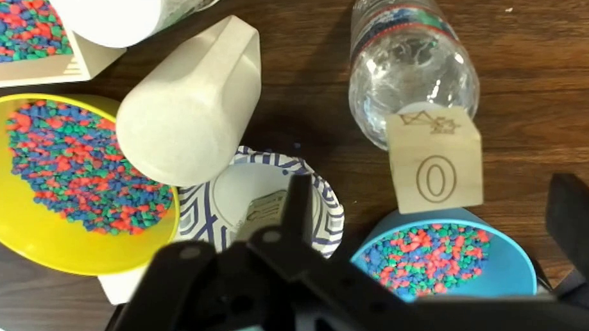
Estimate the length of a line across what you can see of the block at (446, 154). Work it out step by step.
Physical span ≈ 3.1 cm
Opposite edges: (388, 160), (481, 151)
Span in pixels = sqrt((481 - 388)^2 + (160 - 151)^2) = 93 px
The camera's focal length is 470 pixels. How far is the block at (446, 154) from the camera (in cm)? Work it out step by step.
Distance from the camera = focal length * physical span / span in pixels = 470 * 3.1 / 93 = 15.7 cm
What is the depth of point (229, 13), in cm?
36.6
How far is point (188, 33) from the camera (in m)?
0.375
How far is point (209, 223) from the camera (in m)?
0.445
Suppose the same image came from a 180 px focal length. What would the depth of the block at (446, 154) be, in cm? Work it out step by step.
Distance from the camera = focal length * physical span / span in pixels = 180 * 3.1 / 93 = 6.0 cm
